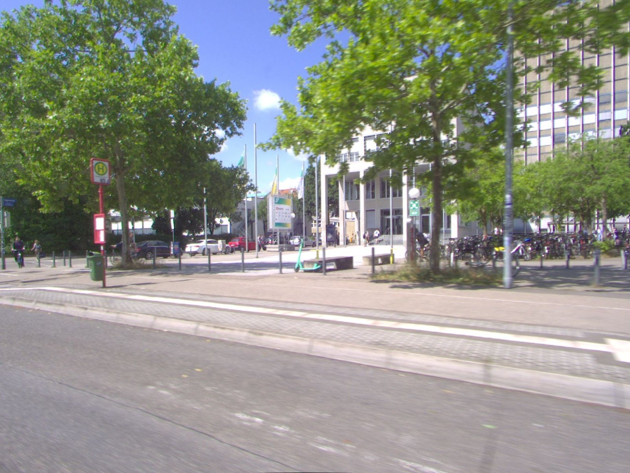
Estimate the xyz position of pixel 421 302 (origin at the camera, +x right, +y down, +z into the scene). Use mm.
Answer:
(1947, 1156, 7102)

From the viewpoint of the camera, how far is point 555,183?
21.2m

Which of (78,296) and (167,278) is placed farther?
(167,278)

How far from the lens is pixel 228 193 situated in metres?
18.1

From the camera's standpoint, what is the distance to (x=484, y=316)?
5.94m

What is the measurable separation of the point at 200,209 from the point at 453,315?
55.9m

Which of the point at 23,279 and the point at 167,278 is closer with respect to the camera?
the point at 167,278

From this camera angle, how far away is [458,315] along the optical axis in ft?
19.7

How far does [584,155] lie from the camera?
63.3 feet

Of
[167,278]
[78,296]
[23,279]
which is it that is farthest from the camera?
[23,279]

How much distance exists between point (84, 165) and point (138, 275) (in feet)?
32.2

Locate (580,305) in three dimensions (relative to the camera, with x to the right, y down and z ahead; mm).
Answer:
(4484, 1116, 6659)

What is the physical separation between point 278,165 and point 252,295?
3503cm

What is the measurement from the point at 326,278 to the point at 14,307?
743 cm

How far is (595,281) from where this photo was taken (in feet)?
33.8

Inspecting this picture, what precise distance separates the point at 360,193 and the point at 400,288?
4682 cm

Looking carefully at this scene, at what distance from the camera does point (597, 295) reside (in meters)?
7.53

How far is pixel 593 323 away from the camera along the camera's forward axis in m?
5.41

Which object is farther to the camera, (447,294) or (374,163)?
(374,163)

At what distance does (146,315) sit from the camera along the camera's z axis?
21.1ft

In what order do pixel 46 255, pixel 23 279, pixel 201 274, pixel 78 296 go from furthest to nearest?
pixel 46 255, pixel 23 279, pixel 201 274, pixel 78 296

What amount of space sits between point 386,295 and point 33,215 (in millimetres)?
41779

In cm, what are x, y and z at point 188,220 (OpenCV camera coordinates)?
(-1855, -227, 5581)
